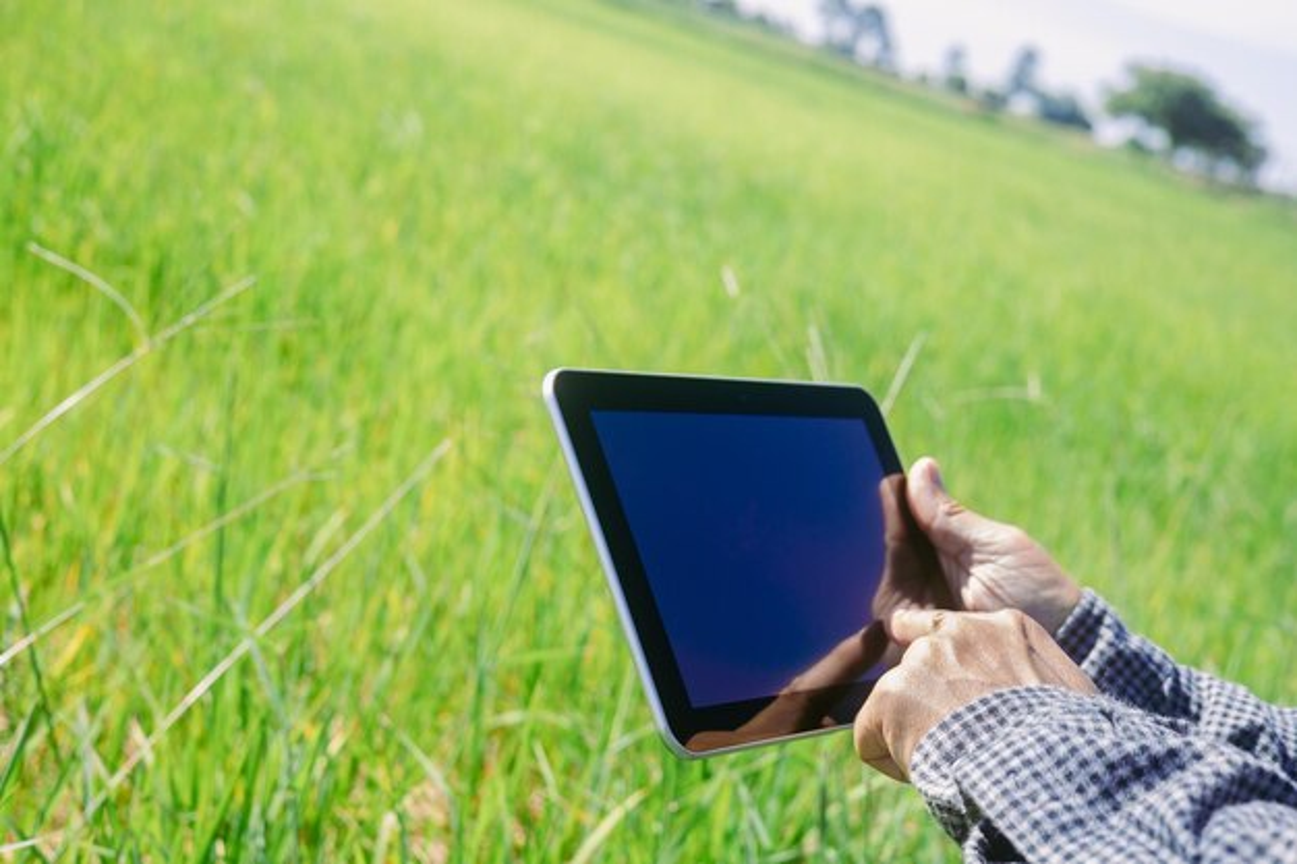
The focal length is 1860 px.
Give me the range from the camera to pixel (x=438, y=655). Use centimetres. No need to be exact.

Roughly 112cm.

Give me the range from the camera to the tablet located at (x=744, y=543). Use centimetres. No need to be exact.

Roughly 90cm.

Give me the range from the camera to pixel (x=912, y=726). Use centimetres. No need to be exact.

Roughly 80cm.

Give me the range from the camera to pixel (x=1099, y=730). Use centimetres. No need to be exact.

Roughly 77cm.

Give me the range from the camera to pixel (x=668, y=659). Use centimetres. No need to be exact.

Roughly 82cm.

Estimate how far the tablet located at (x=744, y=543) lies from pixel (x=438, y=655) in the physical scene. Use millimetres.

Roughly 293mm.

